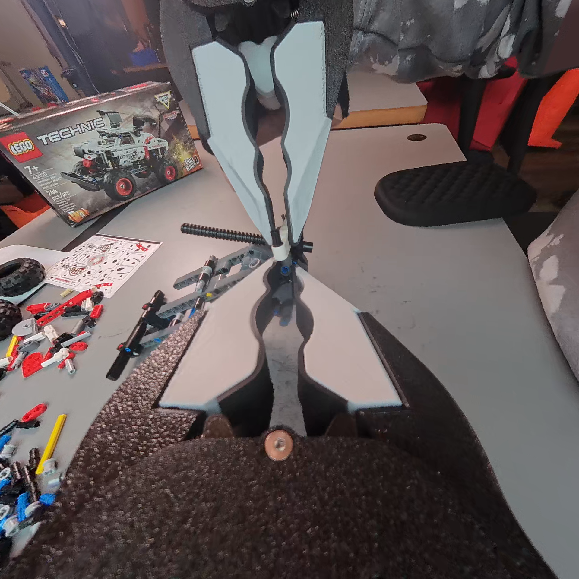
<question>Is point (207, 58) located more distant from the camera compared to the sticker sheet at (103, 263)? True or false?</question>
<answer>false</answer>
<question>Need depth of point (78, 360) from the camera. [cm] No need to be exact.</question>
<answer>24 centimeters</answer>
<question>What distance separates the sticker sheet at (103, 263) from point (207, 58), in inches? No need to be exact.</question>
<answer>13 inches</answer>
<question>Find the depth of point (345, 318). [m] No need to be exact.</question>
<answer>0.09 meters</answer>
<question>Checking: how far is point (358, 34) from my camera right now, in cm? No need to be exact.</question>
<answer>19 centimeters</answer>
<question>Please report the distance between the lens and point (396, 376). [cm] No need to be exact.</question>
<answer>7 centimeters</answer>
